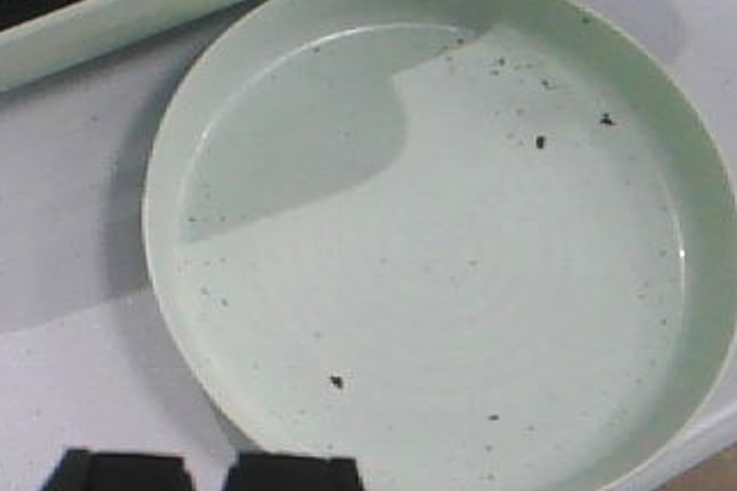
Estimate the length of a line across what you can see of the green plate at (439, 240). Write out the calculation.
Actual span ≈ 18.7 cm
Edges: (174, 99), (717, 380)
Span in pixels = √((717 - 174)² + (380 - 99)²) = 611 px
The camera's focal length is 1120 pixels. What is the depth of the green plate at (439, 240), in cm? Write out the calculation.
Distance from the camera = focal length · actual span / span in pixels = 1120 · 18.7 / 611 = 34.3 cm
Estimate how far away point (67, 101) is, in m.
0.38
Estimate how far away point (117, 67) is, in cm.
38.6
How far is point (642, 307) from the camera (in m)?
0.36
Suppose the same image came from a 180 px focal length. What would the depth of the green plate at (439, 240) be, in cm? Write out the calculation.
Distance from the camera = focal length · actual span / span in pixels = 180 · 18.7 / 611 = 5.5 cm
